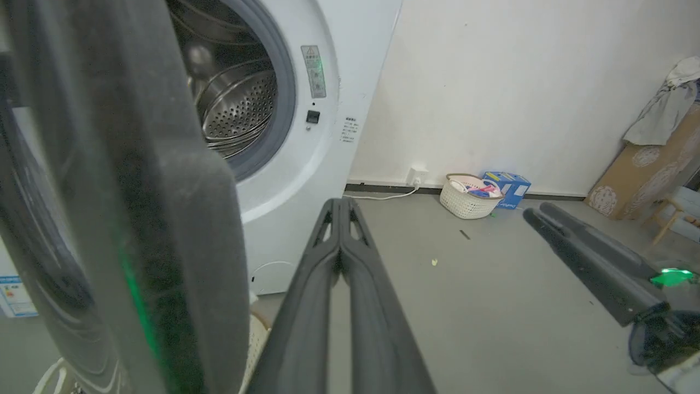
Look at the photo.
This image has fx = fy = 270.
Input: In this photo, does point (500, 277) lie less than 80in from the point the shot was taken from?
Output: Yes.
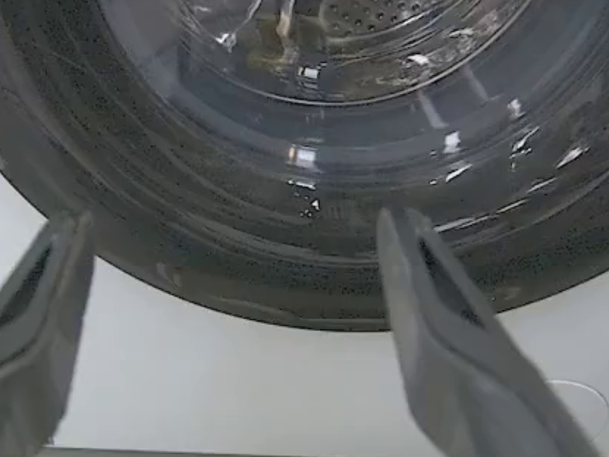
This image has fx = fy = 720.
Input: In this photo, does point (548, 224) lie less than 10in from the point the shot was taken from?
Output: No.
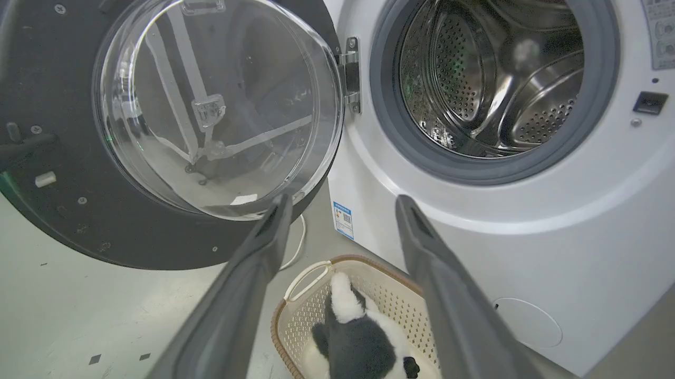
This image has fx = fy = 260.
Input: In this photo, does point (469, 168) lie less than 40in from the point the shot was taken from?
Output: Yes.
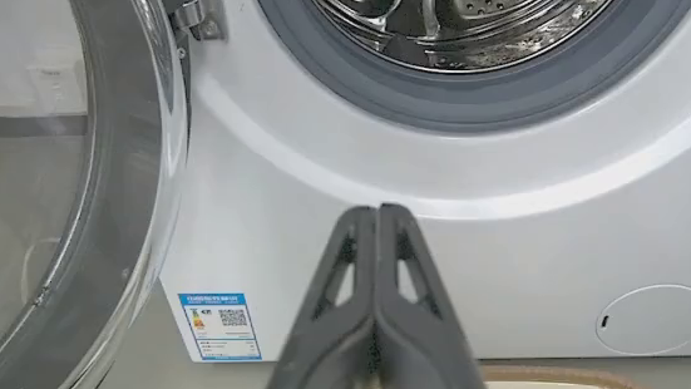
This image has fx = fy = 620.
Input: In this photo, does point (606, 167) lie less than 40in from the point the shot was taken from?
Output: Yes.
